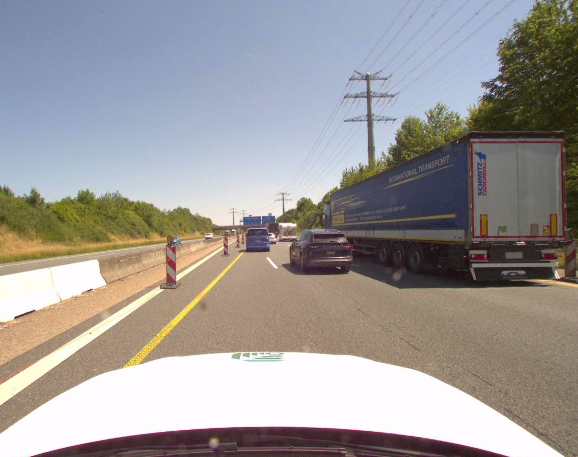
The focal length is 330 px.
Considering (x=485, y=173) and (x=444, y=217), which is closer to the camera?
(x=485, y=173)

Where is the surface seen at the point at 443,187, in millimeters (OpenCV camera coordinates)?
(4491, -1204, 10206)

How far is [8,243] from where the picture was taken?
33099 millimetres

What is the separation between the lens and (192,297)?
7481 mm

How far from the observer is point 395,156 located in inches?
1656

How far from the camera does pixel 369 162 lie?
65.0 metres

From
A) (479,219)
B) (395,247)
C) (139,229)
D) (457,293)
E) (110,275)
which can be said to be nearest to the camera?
(457,293)

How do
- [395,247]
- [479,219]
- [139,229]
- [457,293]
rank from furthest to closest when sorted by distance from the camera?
[139,229] → [395,247] → [479,219] → [457,293]

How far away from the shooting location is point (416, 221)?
461 inches

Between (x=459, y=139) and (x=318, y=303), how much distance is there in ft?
20.1

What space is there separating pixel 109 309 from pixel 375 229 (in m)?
11.7

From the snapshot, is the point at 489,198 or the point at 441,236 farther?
the point at 441,236

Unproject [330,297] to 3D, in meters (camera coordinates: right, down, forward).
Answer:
(0.93, 1.57, 7.67)

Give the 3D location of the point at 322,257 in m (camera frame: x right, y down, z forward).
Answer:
(1.10, 0.99, 11.42)

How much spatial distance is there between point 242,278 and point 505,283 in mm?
7542

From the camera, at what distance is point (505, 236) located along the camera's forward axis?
8636mm

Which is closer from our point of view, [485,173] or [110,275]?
[485,173]

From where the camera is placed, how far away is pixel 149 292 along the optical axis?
8.32 meters

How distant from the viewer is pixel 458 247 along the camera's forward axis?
10454mm

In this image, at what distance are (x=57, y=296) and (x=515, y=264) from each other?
1162cm

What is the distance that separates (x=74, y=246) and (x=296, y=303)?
4634cm

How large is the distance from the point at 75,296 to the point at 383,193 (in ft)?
39.2

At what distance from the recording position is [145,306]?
6603 millimetres
